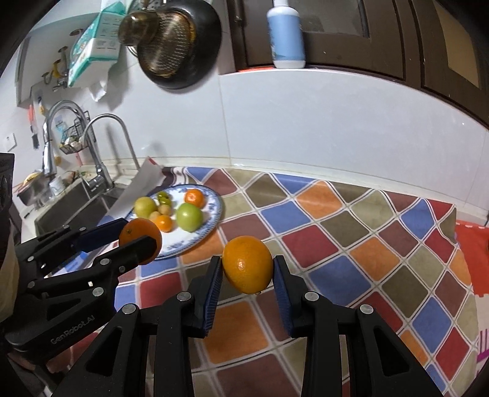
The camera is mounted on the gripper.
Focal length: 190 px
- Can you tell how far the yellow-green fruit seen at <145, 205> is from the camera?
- Estimated at 33 centimetres.
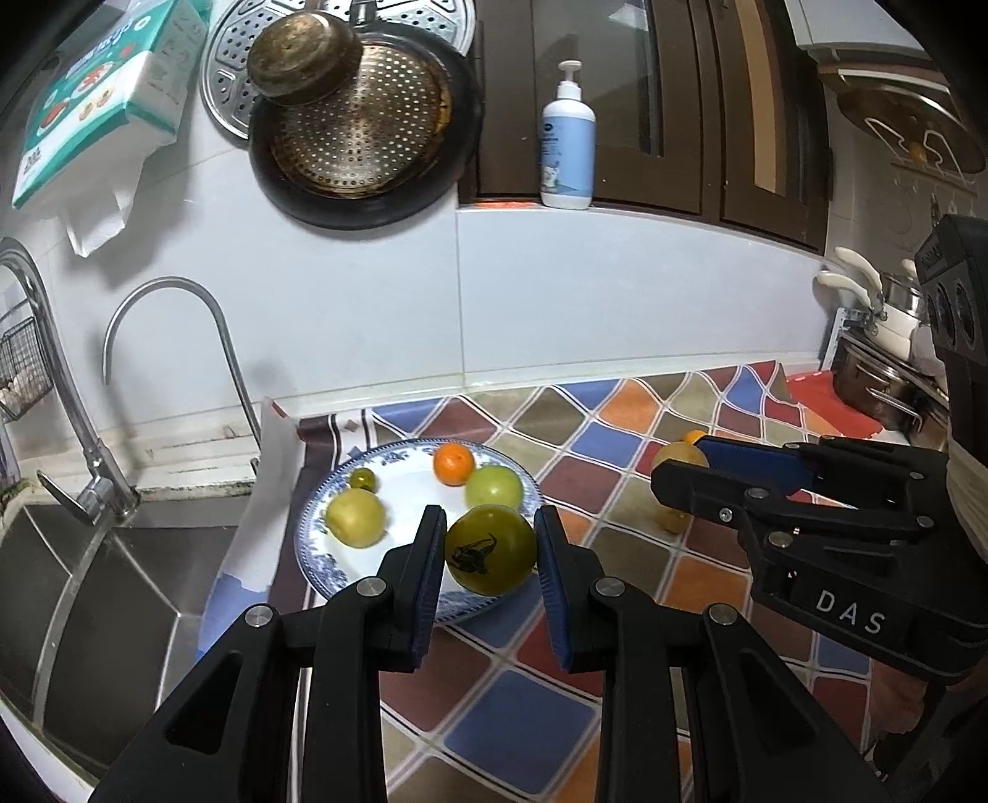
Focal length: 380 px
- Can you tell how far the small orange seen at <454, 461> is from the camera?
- Estimated at 34 centimetres.
